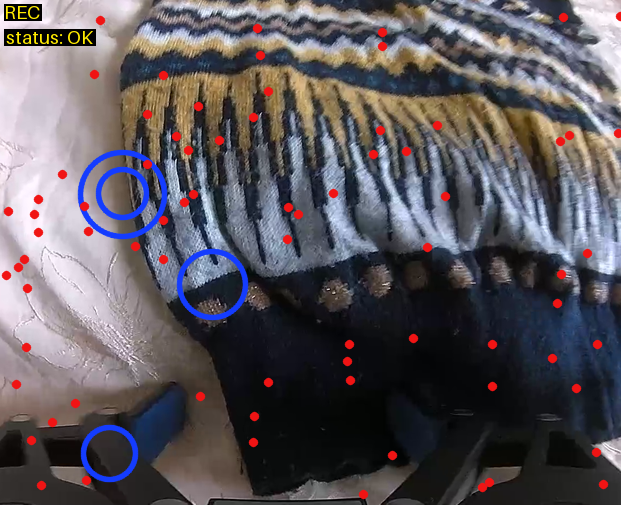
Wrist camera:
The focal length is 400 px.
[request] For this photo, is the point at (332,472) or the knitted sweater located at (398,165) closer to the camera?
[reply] point at (332,472)
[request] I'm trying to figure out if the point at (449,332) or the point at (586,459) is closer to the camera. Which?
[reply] point at (586,459)
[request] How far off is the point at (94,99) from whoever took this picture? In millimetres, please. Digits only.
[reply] 146
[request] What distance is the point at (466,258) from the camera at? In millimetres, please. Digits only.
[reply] 147
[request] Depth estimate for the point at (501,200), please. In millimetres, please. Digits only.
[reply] 148
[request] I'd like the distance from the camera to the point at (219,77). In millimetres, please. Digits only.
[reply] 154
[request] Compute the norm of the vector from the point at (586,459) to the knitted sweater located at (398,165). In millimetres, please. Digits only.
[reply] 117
